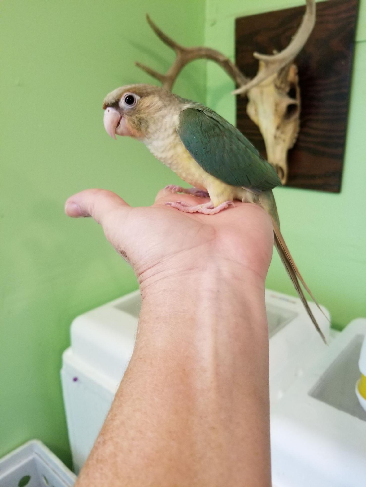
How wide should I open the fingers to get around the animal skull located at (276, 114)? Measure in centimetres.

About 10.1 centimetres.

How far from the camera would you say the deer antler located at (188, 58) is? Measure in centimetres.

It's about 82.9 centimetres away.

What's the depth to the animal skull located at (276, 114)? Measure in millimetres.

It's roughly 838 millimetres from the lens.

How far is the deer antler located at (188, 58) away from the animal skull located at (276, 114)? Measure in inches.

~8.1 inches

